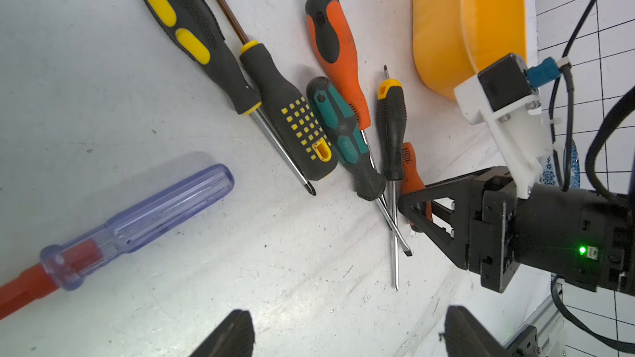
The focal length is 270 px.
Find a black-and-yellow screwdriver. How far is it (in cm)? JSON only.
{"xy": [181, 11], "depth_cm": 13.6}
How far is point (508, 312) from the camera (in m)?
0.438
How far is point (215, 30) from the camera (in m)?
0.148
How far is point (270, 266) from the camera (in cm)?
18.6
